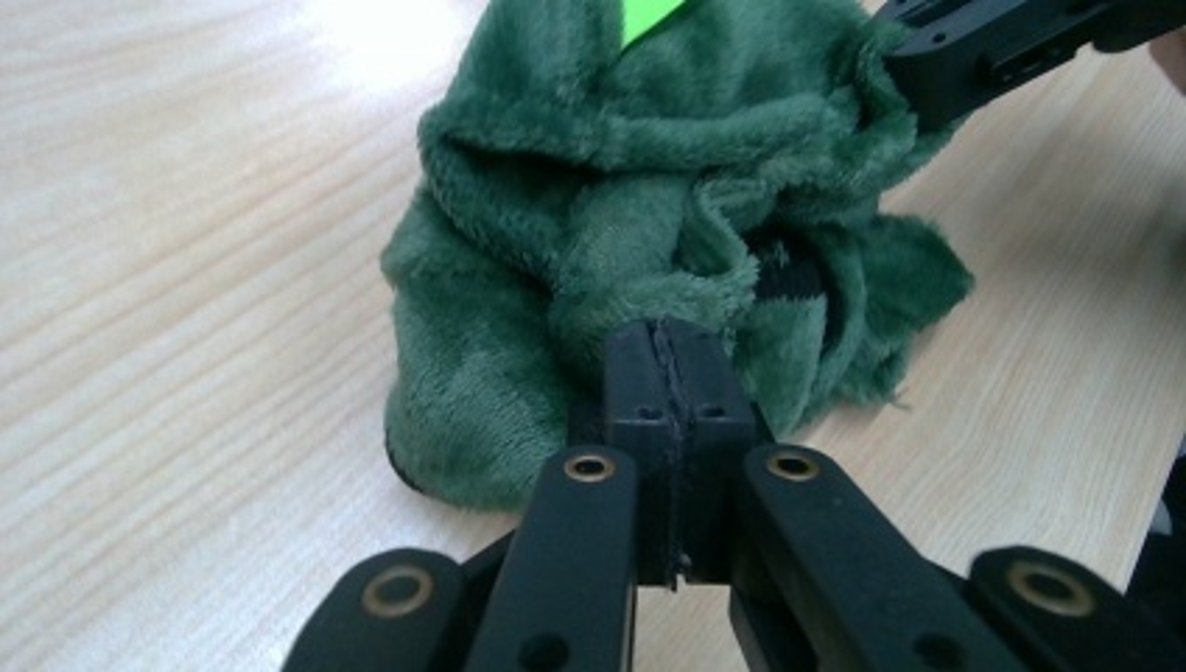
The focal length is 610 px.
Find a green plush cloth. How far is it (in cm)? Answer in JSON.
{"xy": [658, 222], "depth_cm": 13.4}
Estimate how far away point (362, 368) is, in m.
0.17
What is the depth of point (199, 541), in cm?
14.2
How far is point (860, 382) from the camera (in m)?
0.17
